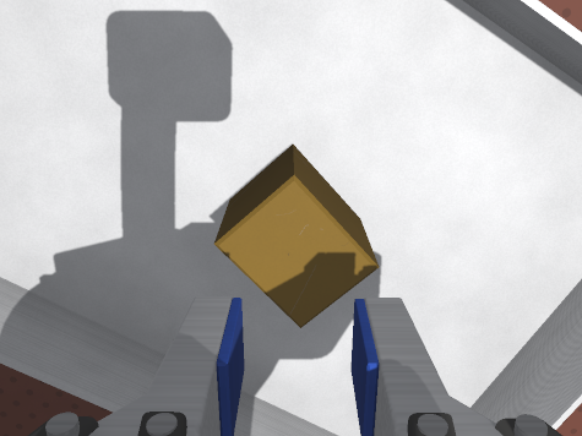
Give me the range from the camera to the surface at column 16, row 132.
Somewhere near 19.7 cm.
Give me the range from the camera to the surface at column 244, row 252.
Somewhere near 16.2 cm.
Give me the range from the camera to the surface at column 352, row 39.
Somewhere near 18.6 cm.
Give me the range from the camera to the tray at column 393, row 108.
Somewhere near 19.4 cm.
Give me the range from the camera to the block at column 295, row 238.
Somewhere near 16.0 cm.
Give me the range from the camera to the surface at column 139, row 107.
Somewhere near 19.4 cm.
